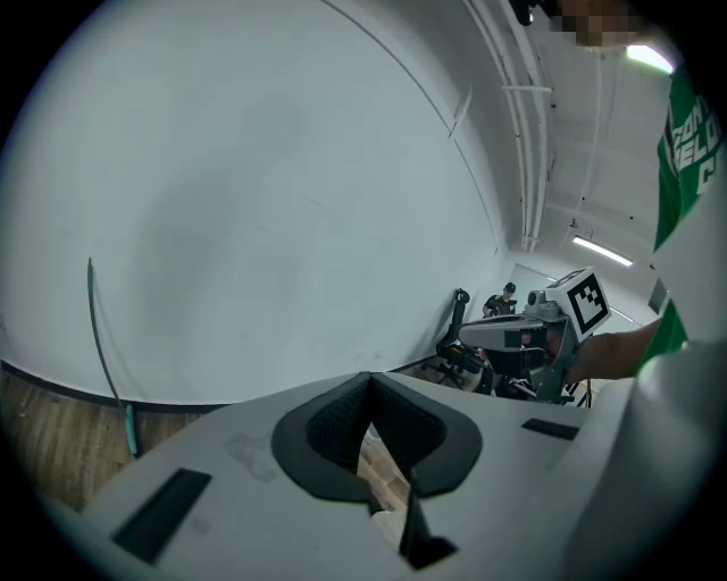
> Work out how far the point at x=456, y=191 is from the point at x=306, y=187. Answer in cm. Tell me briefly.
Somewhere around 117.4 cm.
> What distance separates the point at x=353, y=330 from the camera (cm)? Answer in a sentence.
It's roughly 106.3 cm from the lens.
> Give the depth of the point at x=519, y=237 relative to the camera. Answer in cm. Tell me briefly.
288.3 cm, roughly.
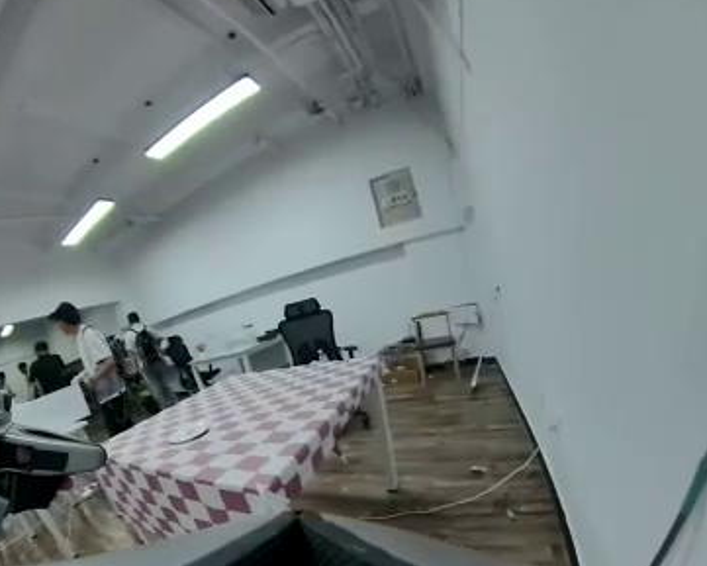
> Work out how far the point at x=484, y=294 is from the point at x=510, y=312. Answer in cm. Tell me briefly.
Somewhere around 95.2 cm.
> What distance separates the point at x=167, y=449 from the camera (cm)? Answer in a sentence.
It's roughly 70.6 cm from the lens.
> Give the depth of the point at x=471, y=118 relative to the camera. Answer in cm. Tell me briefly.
173.3 cm, roughly.
